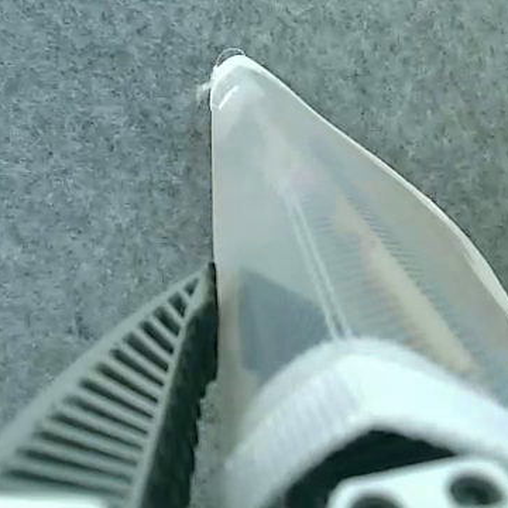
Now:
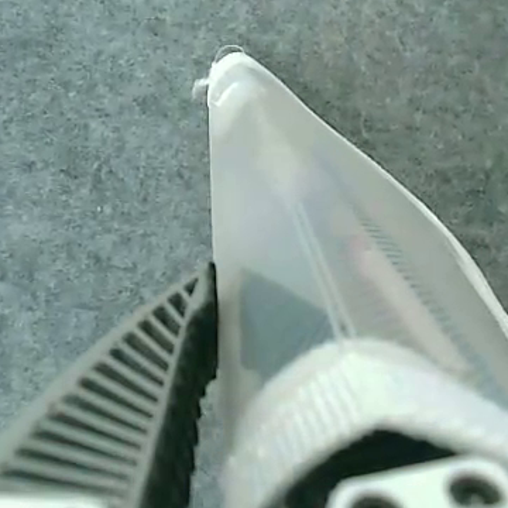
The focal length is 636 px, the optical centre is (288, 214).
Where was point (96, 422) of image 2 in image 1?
on the gripper
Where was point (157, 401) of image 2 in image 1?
on the gripper
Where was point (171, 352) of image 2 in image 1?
on the gripper
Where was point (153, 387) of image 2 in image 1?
on the gripper
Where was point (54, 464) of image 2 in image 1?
on the gripper
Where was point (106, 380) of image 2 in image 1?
on the gripper
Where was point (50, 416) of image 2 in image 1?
on the gripper
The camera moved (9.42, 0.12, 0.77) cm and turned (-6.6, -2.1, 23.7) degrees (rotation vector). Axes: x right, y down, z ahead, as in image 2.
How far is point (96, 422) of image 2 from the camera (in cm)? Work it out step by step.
Same point in image 1: it moves with the camera, so can't triangulate
Depth ≈ 8.9 cm
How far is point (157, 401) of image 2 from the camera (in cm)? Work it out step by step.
Same point in image 1: it moves with the camera, so can't triangulate
Depth ≈ 9.5 cm
